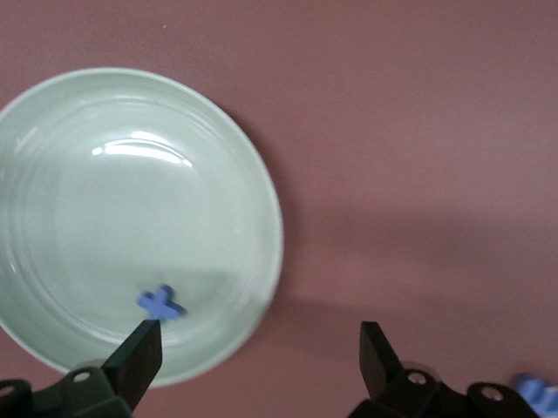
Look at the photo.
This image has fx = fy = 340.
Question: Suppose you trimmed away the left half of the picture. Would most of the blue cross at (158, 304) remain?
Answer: No

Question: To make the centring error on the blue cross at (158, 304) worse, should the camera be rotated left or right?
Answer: Right

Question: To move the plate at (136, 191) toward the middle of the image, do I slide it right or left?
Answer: Right

